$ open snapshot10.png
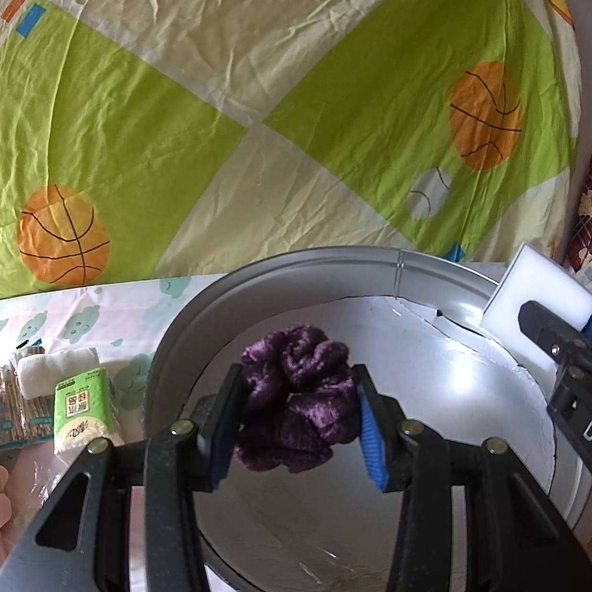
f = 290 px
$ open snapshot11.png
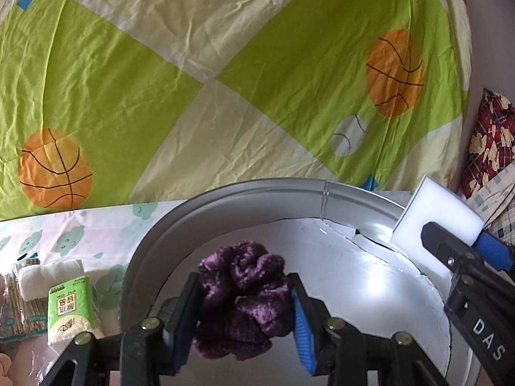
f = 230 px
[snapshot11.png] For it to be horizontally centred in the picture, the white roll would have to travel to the right.
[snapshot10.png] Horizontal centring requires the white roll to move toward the right.
